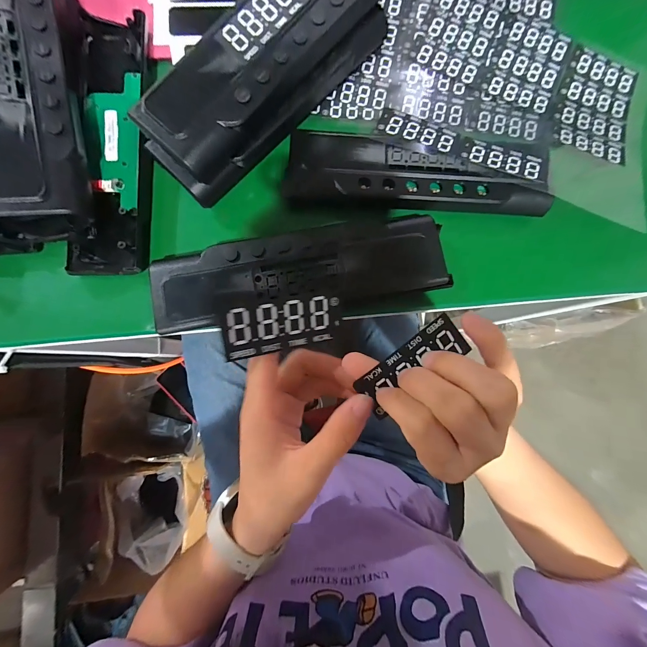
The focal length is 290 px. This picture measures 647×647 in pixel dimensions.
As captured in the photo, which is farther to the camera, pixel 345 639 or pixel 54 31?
pixel 54 31

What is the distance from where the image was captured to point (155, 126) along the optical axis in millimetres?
217

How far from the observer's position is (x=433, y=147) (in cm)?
26.8

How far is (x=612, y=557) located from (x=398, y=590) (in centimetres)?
18.8

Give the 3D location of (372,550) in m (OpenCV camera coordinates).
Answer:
(0.042, 0.197, 0.253)

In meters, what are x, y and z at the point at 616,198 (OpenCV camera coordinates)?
(0.272, -0.116, 0.271)

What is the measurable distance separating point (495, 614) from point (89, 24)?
1.925 feet

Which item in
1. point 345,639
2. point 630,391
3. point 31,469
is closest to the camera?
point 345,639

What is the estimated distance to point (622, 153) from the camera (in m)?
0.287

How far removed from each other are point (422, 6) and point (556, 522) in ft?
1.686

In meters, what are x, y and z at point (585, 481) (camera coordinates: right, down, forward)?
(0.998, 0.604, 1.113)

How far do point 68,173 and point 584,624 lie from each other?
52.0 centimetres

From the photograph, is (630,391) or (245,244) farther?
(630,391)

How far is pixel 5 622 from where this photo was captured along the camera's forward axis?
747mm

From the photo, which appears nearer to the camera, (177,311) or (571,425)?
(177,311)

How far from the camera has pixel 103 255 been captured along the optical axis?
0.271 metres

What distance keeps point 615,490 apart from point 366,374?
148.8cm

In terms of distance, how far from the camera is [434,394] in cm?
14.0

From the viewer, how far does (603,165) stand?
284mm

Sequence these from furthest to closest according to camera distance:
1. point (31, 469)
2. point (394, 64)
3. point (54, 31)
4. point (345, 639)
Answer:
point (31, 469) → point (394, 64) → point (54, 31) → point (345, 639)

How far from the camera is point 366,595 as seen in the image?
216mm

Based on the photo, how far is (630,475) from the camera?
107.7 cm

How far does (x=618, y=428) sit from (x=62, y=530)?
1.849 m
